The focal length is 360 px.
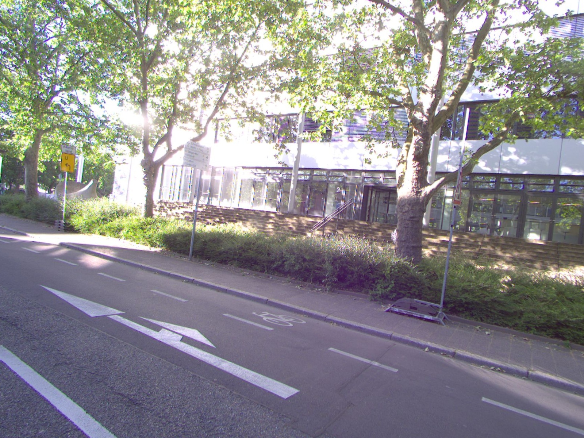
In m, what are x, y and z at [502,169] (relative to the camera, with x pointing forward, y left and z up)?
(18.33, -10.78, 2.44)

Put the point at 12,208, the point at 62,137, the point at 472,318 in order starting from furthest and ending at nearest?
1. the point at 62,137
2. the point at 12,208
3. the point at 472,318

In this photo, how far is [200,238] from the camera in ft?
39.9

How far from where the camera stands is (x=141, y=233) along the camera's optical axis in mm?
13073

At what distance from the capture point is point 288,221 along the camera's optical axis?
766 inches

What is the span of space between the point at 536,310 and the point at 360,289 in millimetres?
3551

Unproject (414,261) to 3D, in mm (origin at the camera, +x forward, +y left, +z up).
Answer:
(8448, -2904, -969)

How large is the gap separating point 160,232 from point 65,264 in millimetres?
4100

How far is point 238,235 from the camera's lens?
13056 millimetres

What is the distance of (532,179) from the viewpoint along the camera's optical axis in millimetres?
21380

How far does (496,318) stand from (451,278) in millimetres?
1246

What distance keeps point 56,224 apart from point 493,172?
21546mm

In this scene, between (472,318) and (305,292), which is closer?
(472,318)

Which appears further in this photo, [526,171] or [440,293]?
[526,171]

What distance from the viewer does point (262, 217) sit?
2043cm

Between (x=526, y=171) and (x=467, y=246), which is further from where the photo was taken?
(x=526, y=171)

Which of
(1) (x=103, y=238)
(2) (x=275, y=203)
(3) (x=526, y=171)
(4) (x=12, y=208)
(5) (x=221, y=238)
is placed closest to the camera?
(5) (x=221, y=238)

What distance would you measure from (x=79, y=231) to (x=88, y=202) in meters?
1.59

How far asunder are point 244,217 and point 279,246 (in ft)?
35.7

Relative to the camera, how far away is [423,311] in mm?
7052

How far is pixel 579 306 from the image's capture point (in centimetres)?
680

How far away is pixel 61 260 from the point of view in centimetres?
922

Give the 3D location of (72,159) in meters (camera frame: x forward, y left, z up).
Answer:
(15.62, 9.35, 2.43)
